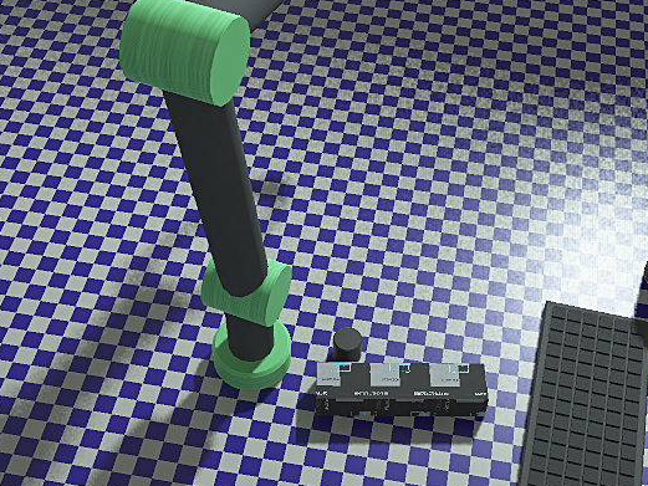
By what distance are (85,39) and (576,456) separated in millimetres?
972

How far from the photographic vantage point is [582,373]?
120.9cm

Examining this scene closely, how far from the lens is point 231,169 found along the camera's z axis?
2.952 feet

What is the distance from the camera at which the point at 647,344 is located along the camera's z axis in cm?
123.9

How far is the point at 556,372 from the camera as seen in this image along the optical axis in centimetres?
121.0

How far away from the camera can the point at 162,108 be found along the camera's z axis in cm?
151.1

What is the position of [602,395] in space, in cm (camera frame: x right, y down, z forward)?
(32.1, 17.6, 119.4)

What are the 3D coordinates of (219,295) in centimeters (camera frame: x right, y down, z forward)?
(-11.1, 5.5, 110.1)

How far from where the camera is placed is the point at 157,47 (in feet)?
2.500

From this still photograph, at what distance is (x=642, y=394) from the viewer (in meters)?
1.195

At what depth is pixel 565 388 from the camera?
1.196 meters

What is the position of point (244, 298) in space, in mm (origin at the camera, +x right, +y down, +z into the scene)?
(-84, 59, 1093)

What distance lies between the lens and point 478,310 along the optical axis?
128.7 centimetres
